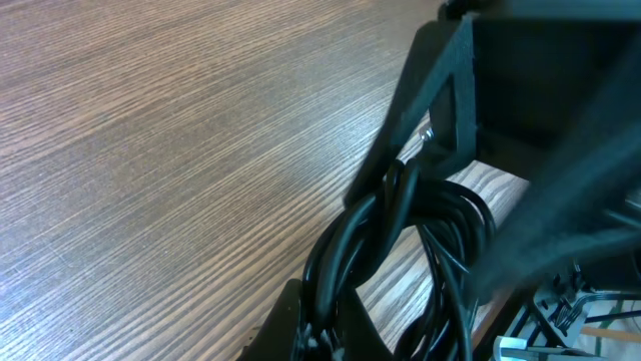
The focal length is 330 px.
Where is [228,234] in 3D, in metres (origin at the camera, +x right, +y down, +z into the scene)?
(-0.072, 0.041, 0.253)

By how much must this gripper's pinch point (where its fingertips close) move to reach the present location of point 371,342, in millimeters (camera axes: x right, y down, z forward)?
(10, -4, -35)

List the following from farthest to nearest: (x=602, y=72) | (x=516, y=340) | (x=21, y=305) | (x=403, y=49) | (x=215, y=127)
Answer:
(x=403, y=49), (x=516, y=340), (x=215, y=127), (x=21, y=305), (x=602, y=72)

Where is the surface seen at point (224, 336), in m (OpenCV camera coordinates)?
(-0.070, 0.113, 0.236)

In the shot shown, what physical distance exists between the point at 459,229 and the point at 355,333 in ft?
0.245

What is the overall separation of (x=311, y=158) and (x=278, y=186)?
0.041 m

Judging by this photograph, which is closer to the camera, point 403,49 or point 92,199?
point 92,199

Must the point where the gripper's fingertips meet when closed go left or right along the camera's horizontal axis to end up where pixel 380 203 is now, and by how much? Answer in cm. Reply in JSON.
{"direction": "right", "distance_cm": 2.0}

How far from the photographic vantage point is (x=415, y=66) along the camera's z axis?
119mm

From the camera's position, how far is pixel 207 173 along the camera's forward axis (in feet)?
0.845

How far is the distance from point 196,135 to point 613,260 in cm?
41.3

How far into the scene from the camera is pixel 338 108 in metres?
0.319

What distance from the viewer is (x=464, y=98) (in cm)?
13.0

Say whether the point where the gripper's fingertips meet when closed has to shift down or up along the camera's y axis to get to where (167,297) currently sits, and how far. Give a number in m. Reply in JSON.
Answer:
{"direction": "down", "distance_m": 0.048}

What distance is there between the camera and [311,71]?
1.039 ft

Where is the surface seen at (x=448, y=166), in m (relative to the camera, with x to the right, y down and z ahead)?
(0.056, -0.006, 0.143)

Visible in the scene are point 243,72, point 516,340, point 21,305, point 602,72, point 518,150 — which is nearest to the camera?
point 602,72

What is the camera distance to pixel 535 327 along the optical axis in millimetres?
327

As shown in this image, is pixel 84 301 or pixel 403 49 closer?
pixel 84 301

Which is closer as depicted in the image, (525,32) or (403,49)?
(525,32)

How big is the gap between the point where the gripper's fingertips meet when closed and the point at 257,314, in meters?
0.174

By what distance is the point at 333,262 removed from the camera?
87mm

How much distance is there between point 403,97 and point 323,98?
0.207 metres

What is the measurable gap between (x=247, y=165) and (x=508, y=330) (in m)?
0.297

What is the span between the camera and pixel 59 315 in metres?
0.203

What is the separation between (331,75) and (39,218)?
26.0 centimetres

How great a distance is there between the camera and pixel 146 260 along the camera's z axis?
0.228m
